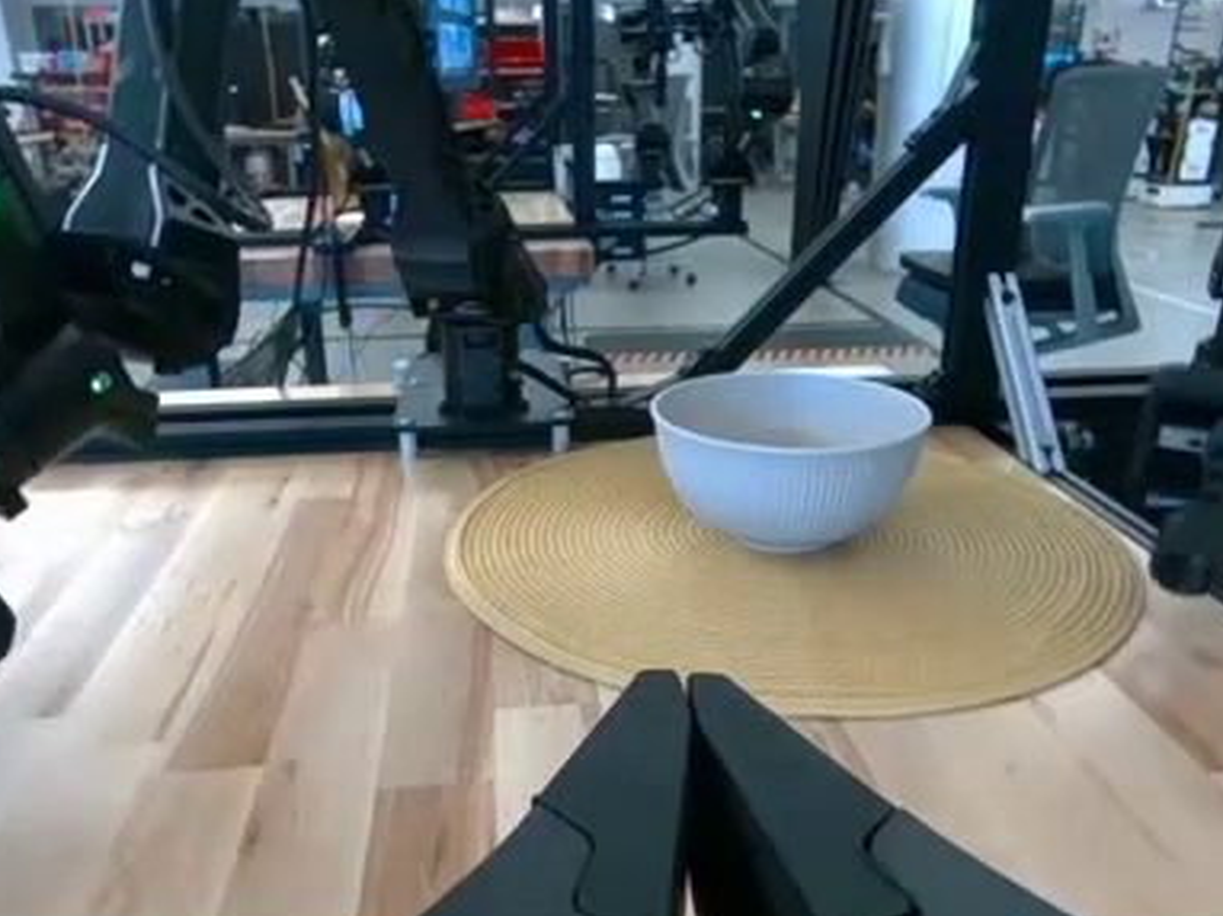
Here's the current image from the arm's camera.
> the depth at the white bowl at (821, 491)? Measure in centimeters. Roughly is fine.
Estimated at 53 cm.
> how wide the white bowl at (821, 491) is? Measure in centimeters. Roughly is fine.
Looks like 13 cm.
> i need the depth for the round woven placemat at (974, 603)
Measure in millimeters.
I'd estimate 521 mm.
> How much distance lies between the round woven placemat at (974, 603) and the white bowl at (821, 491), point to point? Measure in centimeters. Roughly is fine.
About 10 cm apart.
